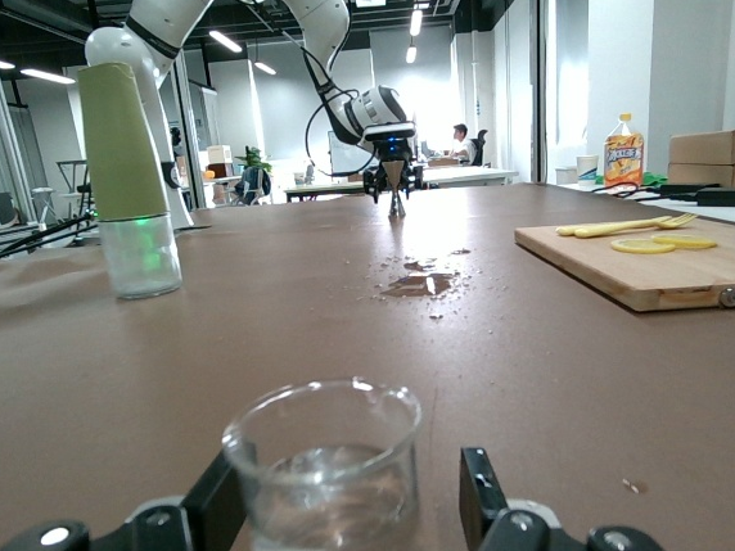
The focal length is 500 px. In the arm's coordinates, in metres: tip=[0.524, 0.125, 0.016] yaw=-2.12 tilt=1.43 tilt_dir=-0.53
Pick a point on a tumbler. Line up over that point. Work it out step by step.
Tumbler: pixel (324, 488)
Where the gripper would land: (360, 493)
Gap right in the image: about -0.011 m
Gap up in the image: about -0.003 m
Image right, in the arm's axes = (cos(yaw), sin(yaw)) = (cos(-2.12), sin(-2.12)) = (-0.522, -0.853)
Image up, in the arm's axes = (-sin(yaw), cos(yaw)) = (0.853, -0.522)
Move = gap right * image right + gap up * image up = -0.011 * (-0.522, -0.853) + (-0.003) * (0.853, -0.522) = (0.003, 0.011) m
Target = tip + move = (0.524, 0.125) + (0.003, 0.011) = (0.527, 0.136) m
Distance to move = sqrt(0.003^2 + 0.011^2) = 0.011 m
Lined up before moving (within 0.02 m)? 0.011 < 0.02, so yes
